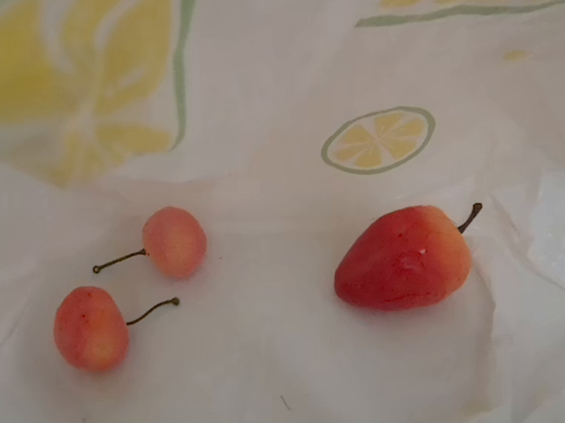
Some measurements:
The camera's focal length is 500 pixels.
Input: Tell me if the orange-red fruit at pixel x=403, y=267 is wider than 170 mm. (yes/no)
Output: No
